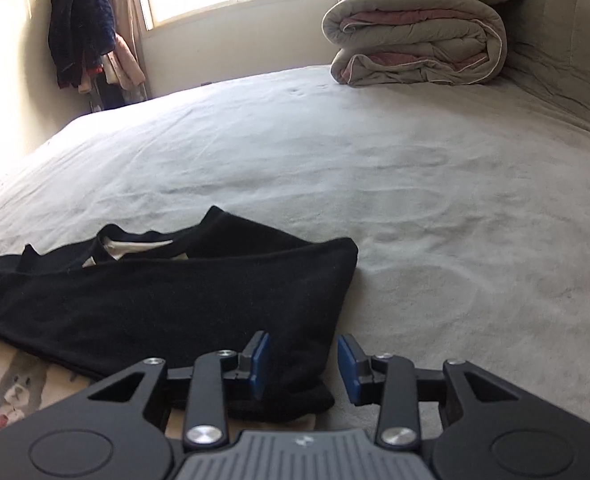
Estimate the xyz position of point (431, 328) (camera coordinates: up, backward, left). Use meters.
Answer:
(-0.054, -0.189, -0.085)

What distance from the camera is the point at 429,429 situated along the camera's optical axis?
0.404ft

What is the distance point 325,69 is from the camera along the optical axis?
3.674ft

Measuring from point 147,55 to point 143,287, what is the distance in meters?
2.656

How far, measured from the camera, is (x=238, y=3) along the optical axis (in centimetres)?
194.4

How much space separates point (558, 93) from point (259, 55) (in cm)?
210.9

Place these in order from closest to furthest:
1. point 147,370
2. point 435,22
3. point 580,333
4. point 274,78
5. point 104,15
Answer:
point 147,370, point 580,333, point 435,22, point 274,78, point 104,15

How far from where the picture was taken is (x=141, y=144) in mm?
688

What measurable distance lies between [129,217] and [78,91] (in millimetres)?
2591

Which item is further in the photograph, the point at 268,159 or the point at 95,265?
the point at 268,159

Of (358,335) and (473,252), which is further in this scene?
(473,252)

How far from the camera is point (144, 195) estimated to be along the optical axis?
0.437 m

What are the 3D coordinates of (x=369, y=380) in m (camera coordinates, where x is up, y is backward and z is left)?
(-0.041, -0.089, -0.022)

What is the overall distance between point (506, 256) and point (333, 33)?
77.1cm

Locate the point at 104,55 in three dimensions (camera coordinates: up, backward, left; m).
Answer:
(1.369, -1.847, 1.388)

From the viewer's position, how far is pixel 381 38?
2.407 ft

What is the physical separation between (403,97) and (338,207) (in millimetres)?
472

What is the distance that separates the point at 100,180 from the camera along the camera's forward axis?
0.543 metres

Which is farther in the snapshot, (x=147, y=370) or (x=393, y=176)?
(x=393, y=176)

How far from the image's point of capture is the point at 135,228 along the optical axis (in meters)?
0.360

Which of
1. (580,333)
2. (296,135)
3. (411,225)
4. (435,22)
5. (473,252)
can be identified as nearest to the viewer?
(580,333)

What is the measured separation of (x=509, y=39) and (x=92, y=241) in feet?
3.667

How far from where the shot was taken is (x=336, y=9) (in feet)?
2.326
